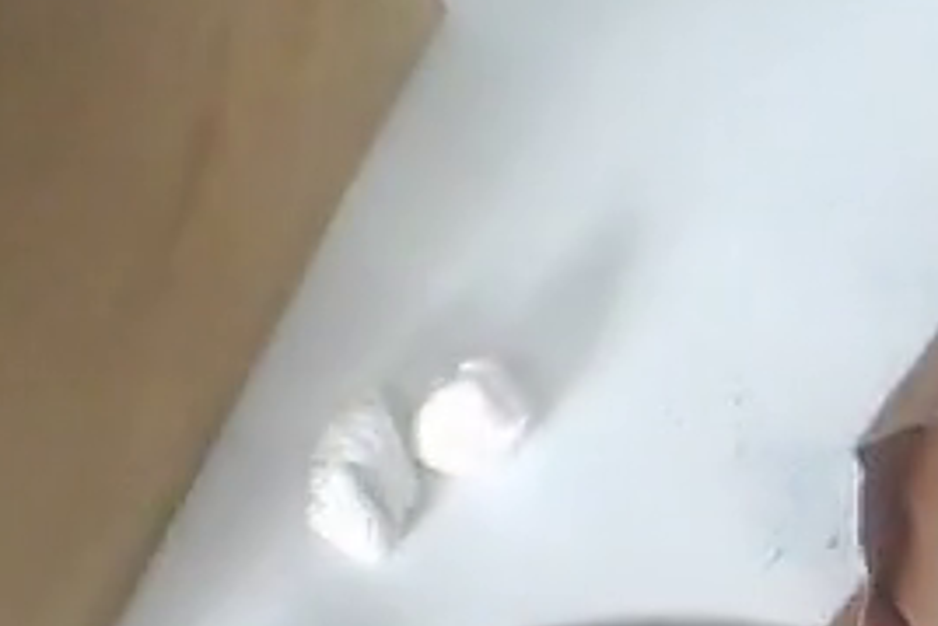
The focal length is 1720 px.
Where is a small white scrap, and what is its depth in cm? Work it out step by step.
Location: (474, 421)
Edges: (427, 465), (513, 378)
Apparent size = sqrt((513 - 427)^2 + (465 - 378)^2) = 122 px
Real size ≈ 2.2 cm
Distance = focal length * real size / apparent size = 1720 * 2.2 / 122 = 31.0 cm
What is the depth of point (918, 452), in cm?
18.7
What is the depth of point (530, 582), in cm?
30.0
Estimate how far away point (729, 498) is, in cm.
30.3
